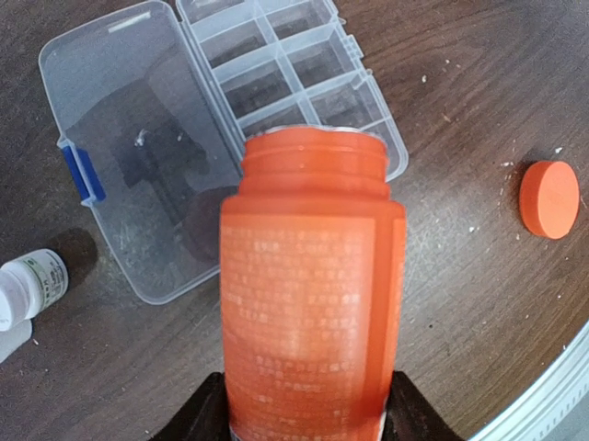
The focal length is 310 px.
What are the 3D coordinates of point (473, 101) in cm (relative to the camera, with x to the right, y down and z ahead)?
(10.1, -7.6, 15.3)

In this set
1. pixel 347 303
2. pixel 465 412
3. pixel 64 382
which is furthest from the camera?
pixel 465 412

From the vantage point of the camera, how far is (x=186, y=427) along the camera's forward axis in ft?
0.21

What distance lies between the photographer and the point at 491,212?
166 millimetres

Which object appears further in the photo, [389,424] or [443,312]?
[443,312]

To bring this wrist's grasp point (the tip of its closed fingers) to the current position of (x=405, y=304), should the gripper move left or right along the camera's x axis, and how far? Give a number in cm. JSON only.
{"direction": "right", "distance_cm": 5.8}

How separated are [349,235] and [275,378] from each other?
3.7cm

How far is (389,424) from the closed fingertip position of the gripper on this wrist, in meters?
0.03

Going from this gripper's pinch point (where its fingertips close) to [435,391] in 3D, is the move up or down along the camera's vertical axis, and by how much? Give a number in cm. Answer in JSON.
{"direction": "down", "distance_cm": 6.1}

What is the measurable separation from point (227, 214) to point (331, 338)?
0.125 feet

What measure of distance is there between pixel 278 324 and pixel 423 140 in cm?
13.1

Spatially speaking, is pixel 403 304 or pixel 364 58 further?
pixel 403 304

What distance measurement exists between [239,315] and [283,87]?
107 mm

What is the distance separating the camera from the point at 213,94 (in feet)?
0.41

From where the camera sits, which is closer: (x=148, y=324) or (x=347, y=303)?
(x=347, y=303)

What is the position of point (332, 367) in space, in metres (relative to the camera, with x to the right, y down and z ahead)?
(0.007, 0.031, 0.065)

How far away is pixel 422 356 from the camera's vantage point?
176 mm

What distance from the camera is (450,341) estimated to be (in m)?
0.18

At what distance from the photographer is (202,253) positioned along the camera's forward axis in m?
0.15

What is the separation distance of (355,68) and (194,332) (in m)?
0.15

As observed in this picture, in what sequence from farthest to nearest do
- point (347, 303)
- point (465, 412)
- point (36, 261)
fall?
point (465, 412) > point (36, 261) > point (347, 303)

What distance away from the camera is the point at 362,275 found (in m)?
0.07

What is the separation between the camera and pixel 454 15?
142 mm

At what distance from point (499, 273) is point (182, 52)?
226 millimetres

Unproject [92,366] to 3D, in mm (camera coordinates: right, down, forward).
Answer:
(-128, 83, 147)

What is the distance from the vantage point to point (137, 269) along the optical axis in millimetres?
142

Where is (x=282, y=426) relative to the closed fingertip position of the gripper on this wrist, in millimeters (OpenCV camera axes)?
(-6, -4, -27)
